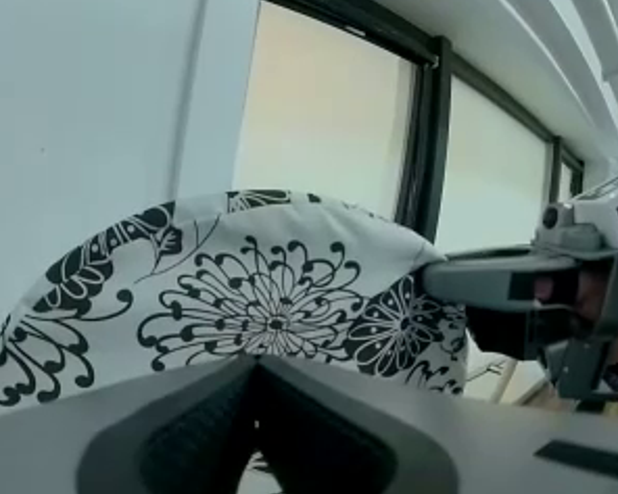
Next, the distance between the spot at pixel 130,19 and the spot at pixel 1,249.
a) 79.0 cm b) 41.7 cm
b
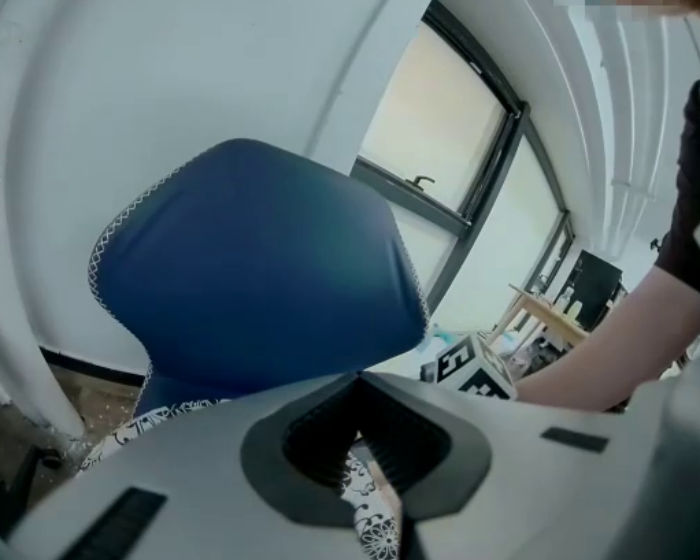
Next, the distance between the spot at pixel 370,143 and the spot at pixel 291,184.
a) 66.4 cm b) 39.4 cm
a
